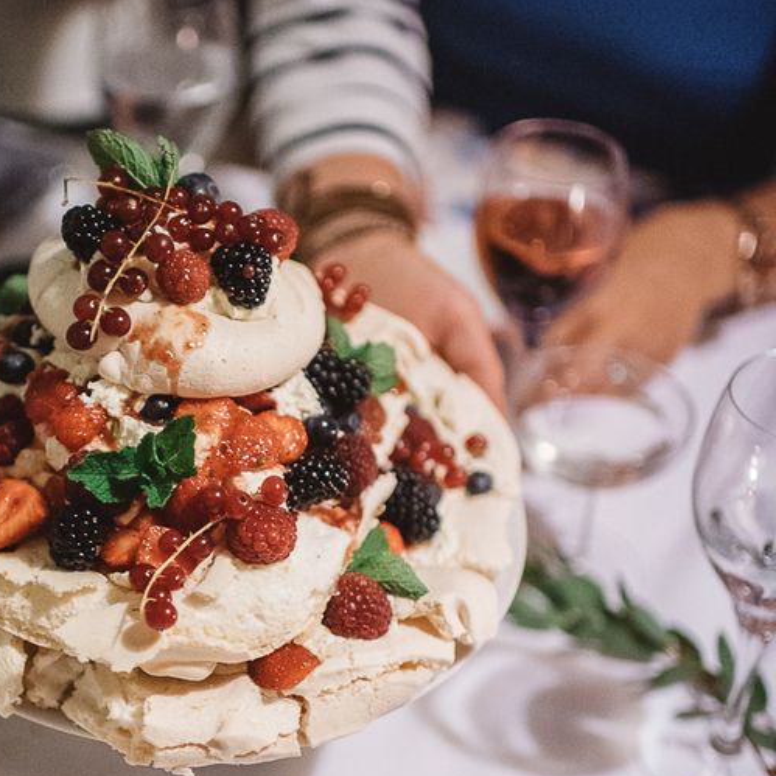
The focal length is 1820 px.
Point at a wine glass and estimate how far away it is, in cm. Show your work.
Location: (549, 216)
Edges: (521, 344), (569, 120)
Apparent size = sqrt((569 - 521)^2 + (344 - 120)^2) = 229 px
Real size: about 12.7 cm
Distance = focal length * real size / apparent size = 1820 * 12.7 / 229 = 100.9 cm
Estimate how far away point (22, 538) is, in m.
0.755
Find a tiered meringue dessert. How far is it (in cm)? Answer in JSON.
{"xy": [193, 487], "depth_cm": 73.3}
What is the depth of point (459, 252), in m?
1.171
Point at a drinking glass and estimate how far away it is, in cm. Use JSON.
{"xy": [741, 545], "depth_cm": 78.3}
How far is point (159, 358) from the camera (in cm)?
74.4
